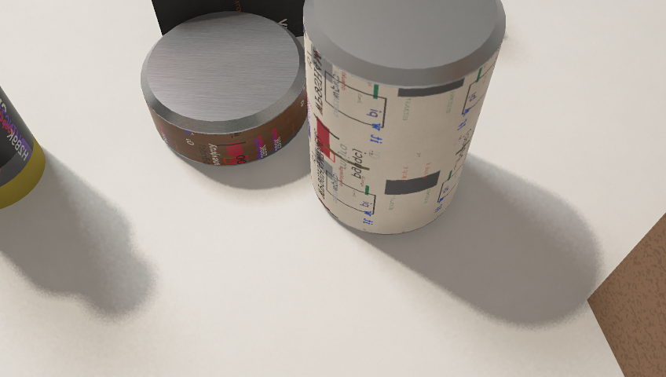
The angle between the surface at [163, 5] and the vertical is 0 deg.
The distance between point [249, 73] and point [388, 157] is 102 millimetres.
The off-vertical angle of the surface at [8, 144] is 0 deg.
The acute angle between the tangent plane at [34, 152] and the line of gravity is 1 deg.
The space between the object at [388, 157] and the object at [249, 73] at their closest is 14 millimetres.
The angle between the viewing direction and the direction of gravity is 33 deg.
